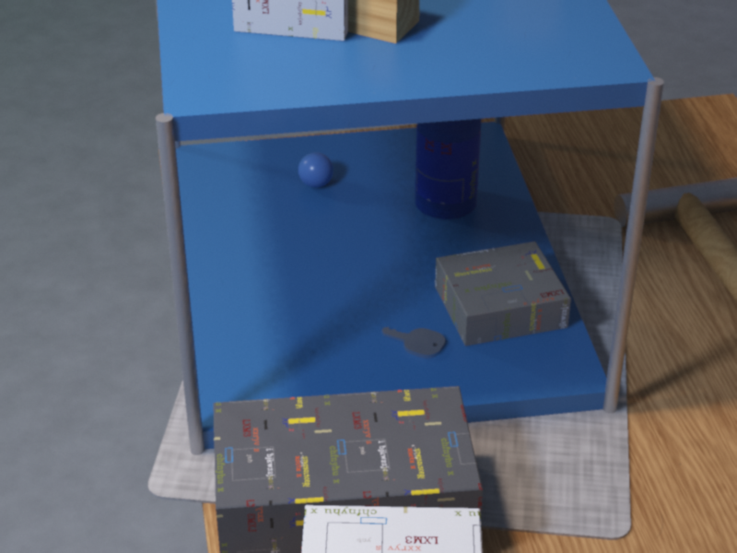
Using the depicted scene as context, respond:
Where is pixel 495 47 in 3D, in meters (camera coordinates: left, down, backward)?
(-0.078, -0.141, -0.879)

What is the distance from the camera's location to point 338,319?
1.06 meters

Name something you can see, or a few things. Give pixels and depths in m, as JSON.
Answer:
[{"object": "key", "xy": [418, 341], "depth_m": 1.034}]

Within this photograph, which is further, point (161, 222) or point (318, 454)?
point (161, 222)

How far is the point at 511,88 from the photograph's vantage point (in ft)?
2.76

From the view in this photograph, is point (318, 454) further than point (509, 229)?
No

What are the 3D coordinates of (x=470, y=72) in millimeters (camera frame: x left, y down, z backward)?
(-61, -122, -855)

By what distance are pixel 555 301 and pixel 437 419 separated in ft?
0.57

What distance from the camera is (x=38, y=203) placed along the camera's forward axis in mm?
2688

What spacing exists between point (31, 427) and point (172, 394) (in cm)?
22.2

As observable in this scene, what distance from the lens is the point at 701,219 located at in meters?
1.15

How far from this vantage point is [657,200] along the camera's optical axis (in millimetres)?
1174

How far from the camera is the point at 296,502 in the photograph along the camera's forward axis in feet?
2.79

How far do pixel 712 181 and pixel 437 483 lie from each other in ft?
1.52

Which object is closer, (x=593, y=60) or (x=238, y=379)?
(x=593, y=60)

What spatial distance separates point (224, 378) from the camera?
1.01 m

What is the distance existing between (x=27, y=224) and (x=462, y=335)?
1747 millimetres

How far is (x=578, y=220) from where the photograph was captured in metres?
1.19
